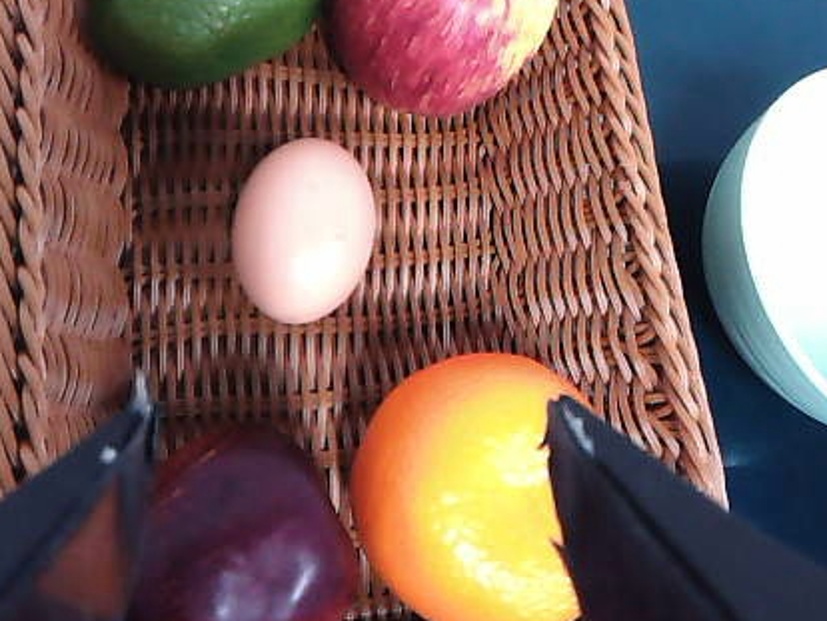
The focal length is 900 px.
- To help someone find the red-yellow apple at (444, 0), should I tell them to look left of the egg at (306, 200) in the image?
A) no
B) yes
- A) no
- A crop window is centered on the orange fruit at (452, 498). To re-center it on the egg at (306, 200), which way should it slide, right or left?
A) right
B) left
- B) left
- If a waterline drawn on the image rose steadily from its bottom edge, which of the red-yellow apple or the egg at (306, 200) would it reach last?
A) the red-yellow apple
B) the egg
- A) the red-yellow apple
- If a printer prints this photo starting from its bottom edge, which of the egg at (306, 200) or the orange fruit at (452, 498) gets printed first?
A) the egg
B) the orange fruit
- B) the orange fruit
